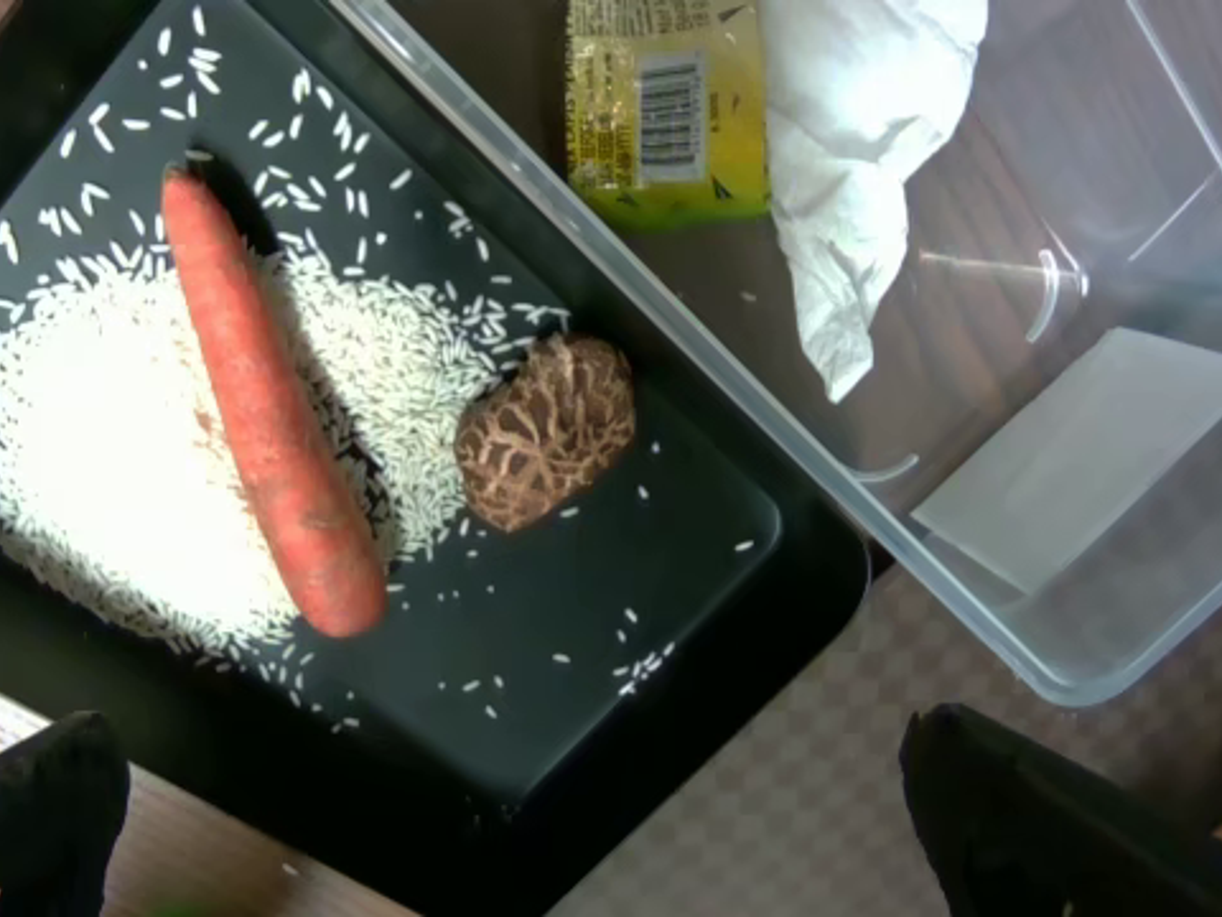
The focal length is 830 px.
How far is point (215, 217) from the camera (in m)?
0.208
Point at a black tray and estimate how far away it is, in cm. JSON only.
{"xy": [464, 806], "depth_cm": 30.9}
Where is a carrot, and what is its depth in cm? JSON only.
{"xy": [304, 508], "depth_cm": 22.7}
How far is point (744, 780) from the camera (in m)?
0.332
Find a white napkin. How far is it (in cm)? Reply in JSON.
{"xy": [871, 59], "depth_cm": 21.8}
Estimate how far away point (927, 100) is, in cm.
22.2
